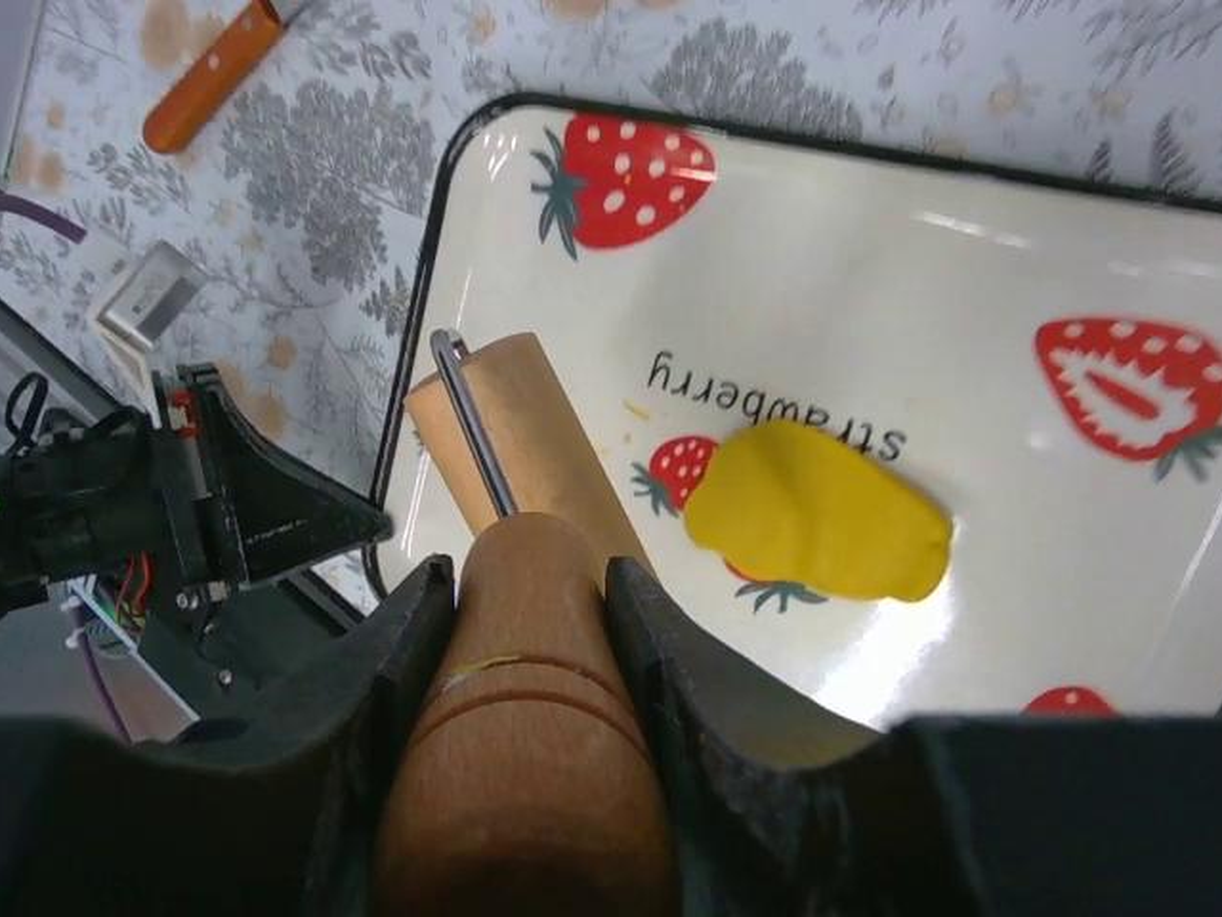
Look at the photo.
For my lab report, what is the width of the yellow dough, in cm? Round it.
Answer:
about 6 centimetres
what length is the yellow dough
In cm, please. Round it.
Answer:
about 10 centimetres
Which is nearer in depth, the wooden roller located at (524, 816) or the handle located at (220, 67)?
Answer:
the wooden roller
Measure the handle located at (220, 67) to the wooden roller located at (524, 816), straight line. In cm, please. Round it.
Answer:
about 49 centimetres
